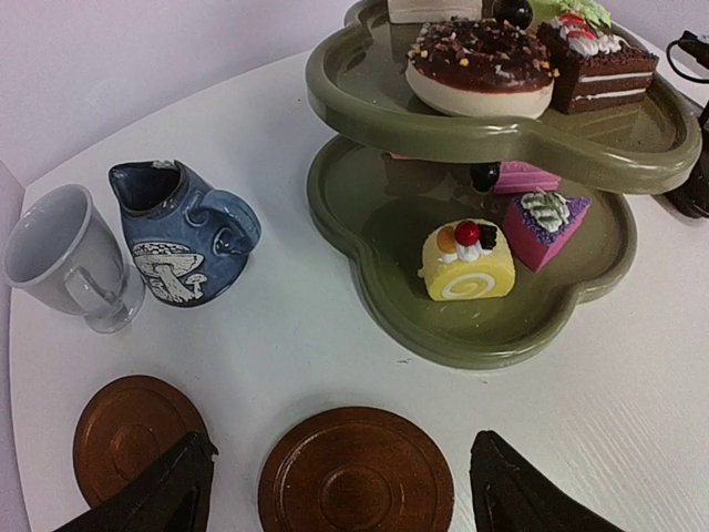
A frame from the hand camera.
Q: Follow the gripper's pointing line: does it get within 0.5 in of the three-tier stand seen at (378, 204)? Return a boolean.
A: false
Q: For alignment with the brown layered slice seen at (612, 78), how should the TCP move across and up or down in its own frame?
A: Move 13.1 cm to the right and 10.9 cm up.
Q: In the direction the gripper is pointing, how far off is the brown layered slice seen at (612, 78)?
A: Close to 10.1 cm.
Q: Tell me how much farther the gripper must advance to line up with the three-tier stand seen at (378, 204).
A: Still 22.9 cm.
